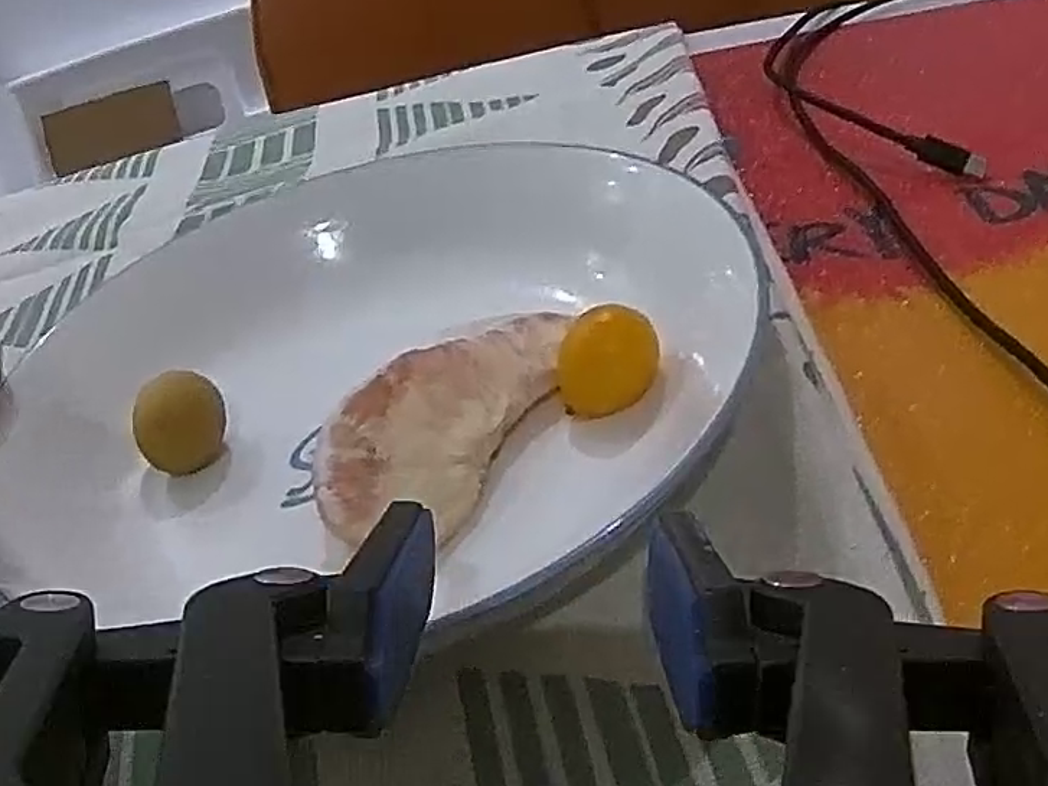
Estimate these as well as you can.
To keep the peeled segment @ (420, 430) from colliding with the tiny orange fruit @ (613, 352), which sideways direction in the image should it not be moved, left or right?
A: left B: right
Answer: B
If the tiny orange fruit @ (613, 352) is towed to the right on screen, is it being pulled toward the peeled segment @ (420, 430)?
A: no B: yes
Answer: A
